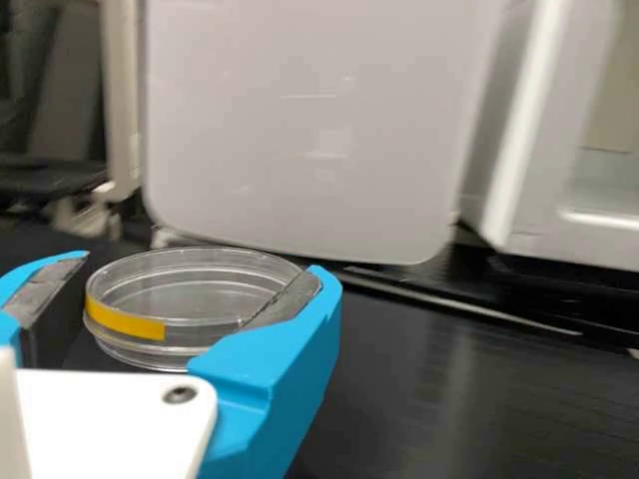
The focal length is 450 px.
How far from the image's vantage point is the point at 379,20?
0.911 feet

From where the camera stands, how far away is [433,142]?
297mm

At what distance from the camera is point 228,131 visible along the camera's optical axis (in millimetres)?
325

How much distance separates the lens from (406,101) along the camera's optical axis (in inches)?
11.46

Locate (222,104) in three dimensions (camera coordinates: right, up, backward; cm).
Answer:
(-6.9, 9.5, -31.9)

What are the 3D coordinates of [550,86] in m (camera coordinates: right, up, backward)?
(0.138, 0.091, -0.270)

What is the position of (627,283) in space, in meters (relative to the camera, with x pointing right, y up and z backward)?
(0.223, -0.033, -0.327)

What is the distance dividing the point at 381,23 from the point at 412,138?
0.07 metres

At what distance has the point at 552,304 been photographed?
336 mm

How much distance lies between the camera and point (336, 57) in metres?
0.29

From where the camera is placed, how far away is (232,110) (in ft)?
1.04

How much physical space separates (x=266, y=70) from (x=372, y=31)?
0.244ft

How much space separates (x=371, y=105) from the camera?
29.6cm

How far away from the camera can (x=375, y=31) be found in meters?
0.28
